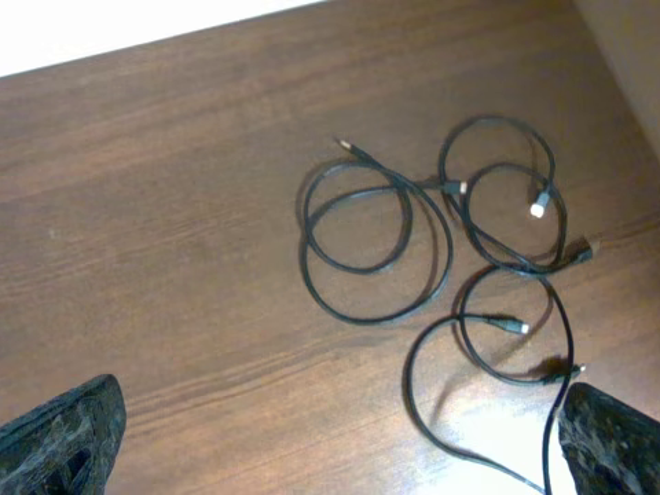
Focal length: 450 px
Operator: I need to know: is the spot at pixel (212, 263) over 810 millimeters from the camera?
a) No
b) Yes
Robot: a
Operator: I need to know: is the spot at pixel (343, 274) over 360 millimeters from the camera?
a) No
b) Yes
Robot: b
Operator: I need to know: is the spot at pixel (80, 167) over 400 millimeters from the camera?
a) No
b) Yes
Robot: b
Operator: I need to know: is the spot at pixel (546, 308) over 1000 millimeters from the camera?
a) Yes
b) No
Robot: b
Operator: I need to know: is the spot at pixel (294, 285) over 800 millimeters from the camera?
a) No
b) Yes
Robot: a
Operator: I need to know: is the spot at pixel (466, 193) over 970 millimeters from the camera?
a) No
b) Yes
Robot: a
